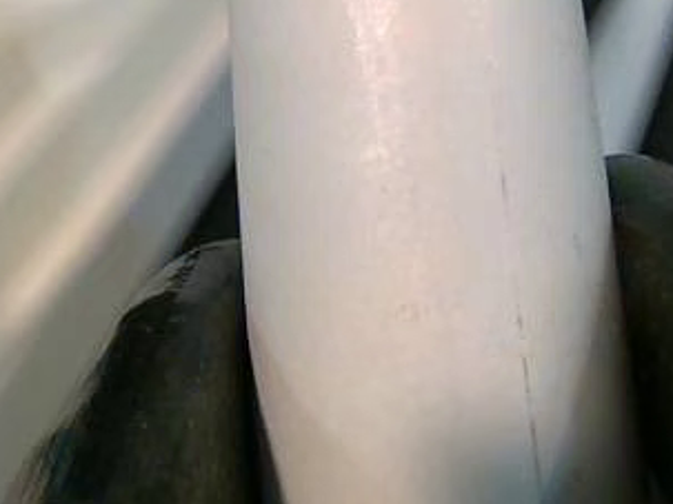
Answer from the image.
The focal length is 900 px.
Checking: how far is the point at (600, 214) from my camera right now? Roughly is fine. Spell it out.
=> three inches
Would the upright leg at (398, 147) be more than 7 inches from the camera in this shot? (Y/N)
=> N
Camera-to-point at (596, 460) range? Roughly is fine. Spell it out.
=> three inches
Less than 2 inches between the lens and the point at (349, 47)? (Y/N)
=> N
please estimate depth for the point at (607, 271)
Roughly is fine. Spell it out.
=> three inches
